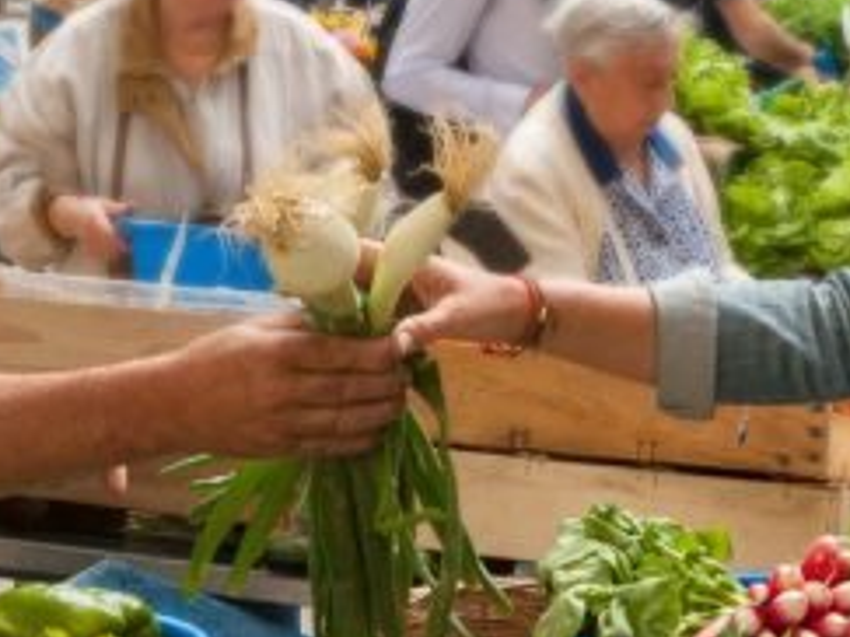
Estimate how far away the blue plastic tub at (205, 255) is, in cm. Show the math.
Edge pixels: (125, 250), (266, 263)
True size ≈ 29.4 cm
Size in the image = √((266 - 125)² + (263 - 250)²) = 142 px
Focal length ≈ 2170 px
Distance from the camera = focal length · true size / size in the image = 2170 · 29.4 / 142 = 449.3 cm
